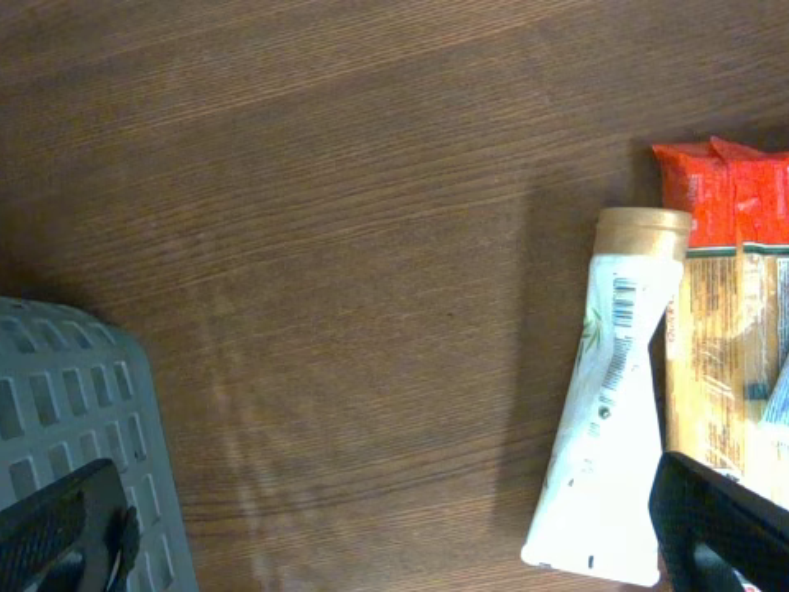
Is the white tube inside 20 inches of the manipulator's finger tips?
Yes
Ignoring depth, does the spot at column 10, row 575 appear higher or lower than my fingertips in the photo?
The spot at column 10, row 575 is lower in the photo.
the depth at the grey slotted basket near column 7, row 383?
Depth: 8.7 inches.
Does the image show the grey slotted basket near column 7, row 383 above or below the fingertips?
The grey slotted basket near column 7, row 383 appears above the fingertips in the image.
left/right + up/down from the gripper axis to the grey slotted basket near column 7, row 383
The gripper should go 6.3 inches left and 2.2 inches down.
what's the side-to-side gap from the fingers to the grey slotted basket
That's 6.3 inches left.
